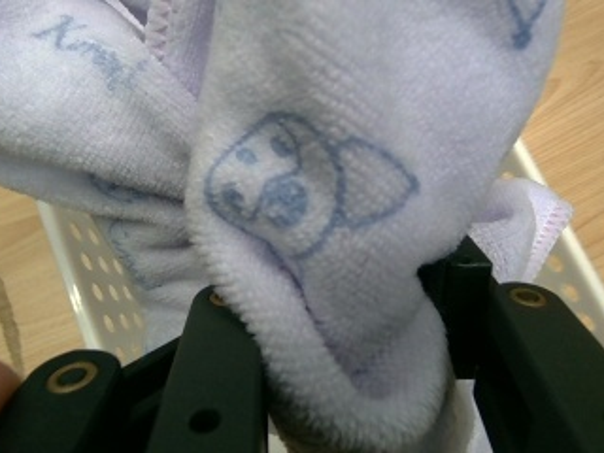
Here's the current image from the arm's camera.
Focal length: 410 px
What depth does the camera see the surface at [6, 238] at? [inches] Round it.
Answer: 10
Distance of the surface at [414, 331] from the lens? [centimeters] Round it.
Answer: 8
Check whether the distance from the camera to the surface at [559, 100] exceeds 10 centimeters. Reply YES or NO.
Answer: YES
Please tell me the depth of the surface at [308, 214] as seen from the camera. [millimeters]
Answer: 65
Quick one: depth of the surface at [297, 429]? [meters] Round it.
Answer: 0.07
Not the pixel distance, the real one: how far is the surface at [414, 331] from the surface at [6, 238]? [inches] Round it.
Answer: 11
